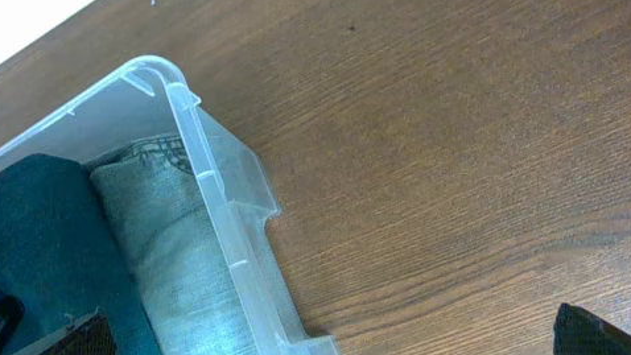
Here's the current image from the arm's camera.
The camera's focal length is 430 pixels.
Hey, which is nearer the camera, point (301, 155) or the light jeans seen at (168, 294)? Reply in plain English.
the light jeans seen at (168, 294)
What's the distance between the light jeans seen at (168, 294) and point (333, 217)? Reply in plain English.
approx 0.133 metres
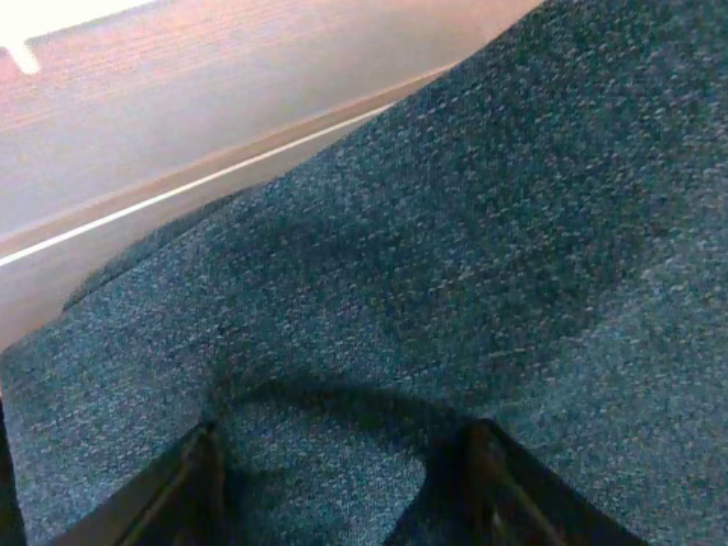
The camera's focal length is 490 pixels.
What's the distance between point (408, 310) and the dark denim seen at (499, 228)? Reply in plain English.
approx 0.023 metres
